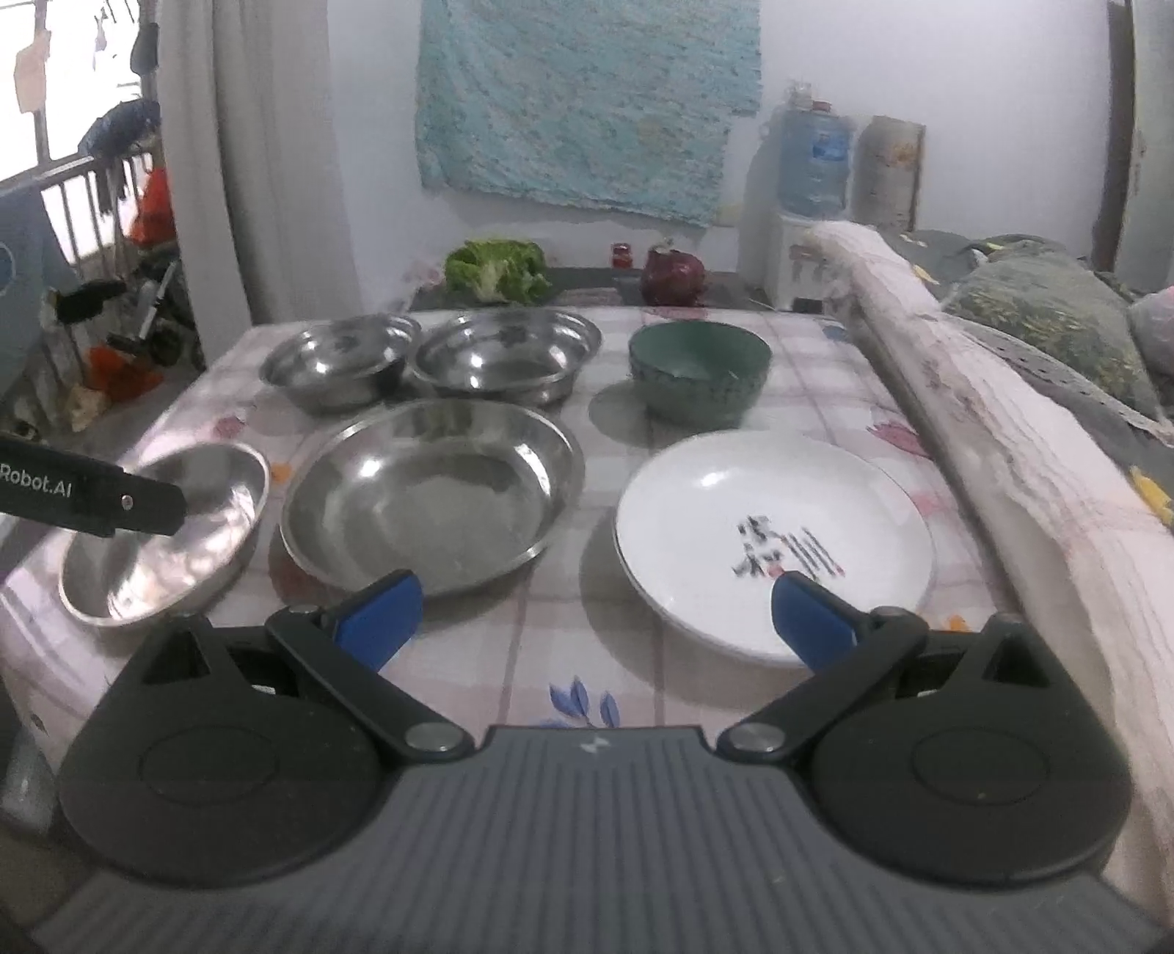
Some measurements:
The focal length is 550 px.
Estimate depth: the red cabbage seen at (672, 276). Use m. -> 0.739 m
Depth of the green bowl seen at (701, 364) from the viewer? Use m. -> 0.465 m
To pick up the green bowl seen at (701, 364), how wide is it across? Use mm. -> 101 mm
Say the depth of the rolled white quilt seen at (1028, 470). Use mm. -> 294 mm
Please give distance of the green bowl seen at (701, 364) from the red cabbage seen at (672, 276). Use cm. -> 32.2 cm
